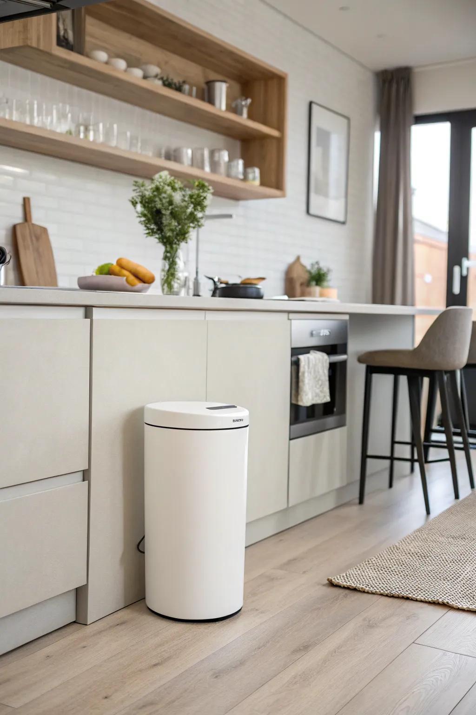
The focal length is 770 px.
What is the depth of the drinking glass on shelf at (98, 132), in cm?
352.1
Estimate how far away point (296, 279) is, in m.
5.46
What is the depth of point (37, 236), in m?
3.44
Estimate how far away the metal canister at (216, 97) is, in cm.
436.7
